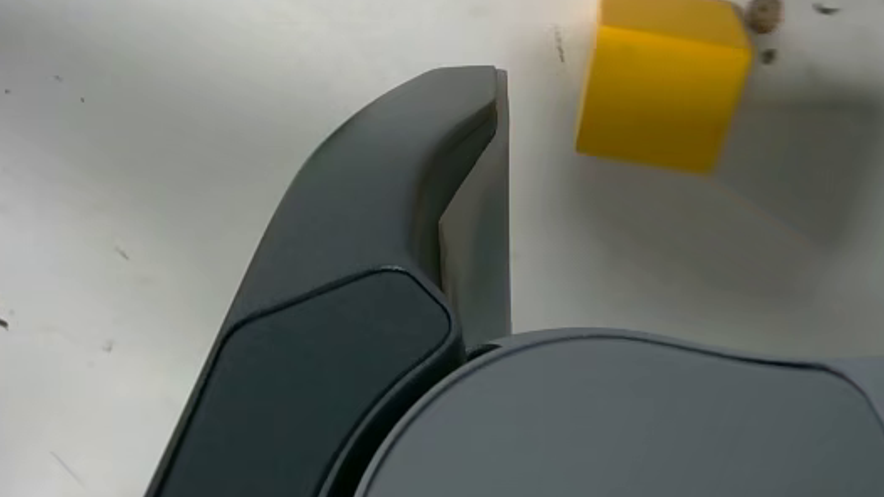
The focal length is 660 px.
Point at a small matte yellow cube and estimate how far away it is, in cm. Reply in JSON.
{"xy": [669, 62], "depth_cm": 17.4}
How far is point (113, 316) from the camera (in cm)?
33.5
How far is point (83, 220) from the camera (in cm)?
29.9
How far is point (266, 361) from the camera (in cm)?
6.8
